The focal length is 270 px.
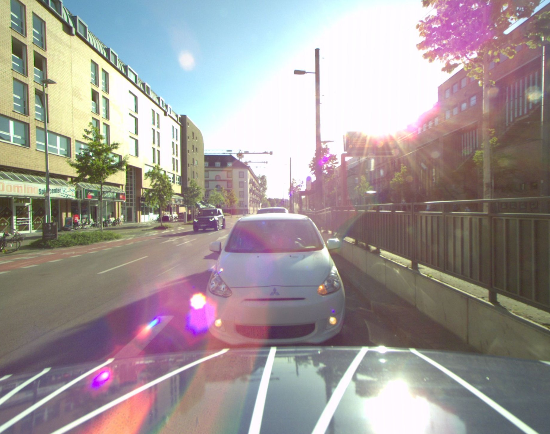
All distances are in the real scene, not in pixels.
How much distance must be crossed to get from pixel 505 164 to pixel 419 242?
17.9 m

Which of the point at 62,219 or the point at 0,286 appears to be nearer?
the point at 0,286

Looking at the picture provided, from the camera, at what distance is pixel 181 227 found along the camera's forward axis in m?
30.1

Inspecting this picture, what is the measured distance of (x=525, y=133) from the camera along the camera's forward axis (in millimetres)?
33056

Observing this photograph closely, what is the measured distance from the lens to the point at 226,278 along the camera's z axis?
3179 millimetres

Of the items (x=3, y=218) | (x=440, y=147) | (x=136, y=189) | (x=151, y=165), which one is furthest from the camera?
(x=440, y=147)

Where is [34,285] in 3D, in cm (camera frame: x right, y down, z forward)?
(-601, 171, 676)

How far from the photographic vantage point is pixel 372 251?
18.4 ft

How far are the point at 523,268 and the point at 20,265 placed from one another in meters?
13.5

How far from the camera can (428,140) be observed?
4739 centimetres

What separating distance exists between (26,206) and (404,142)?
198ft

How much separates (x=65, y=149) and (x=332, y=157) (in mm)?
22417

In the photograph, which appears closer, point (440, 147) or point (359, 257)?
point (359, 257)

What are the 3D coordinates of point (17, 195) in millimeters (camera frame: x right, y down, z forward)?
(-16873, -1459, 17665)

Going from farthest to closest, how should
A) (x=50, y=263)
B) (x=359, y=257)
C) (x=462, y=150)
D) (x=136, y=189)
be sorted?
(x=462, y=150)
(x=136, y=189)
(x=50, y=263)
(x=359, y=257)

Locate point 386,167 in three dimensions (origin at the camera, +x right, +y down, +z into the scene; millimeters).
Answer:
(27162, -12173, 65966)

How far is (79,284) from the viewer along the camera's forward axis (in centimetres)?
672

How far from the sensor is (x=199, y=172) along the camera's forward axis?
2330 inches

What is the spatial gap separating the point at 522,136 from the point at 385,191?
86.5 feet

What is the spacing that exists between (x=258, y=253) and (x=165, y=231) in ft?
75.9

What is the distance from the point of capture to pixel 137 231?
2420cm

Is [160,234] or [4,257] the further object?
[160,234]

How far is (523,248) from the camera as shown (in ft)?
7.13
